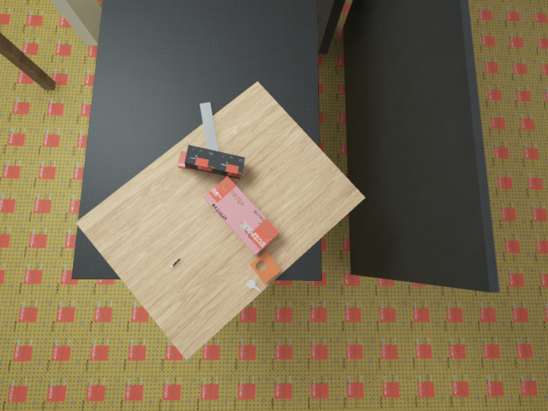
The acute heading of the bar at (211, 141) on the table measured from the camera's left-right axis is 79 degrees.
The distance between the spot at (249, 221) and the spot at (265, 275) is 14.5 centimetres.
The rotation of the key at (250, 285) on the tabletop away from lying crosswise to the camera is 38 degrees.
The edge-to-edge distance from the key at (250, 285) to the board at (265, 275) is 1.6 centimetres.
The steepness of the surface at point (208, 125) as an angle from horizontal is 0 degrees.
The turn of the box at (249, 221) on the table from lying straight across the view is 47 degrees.
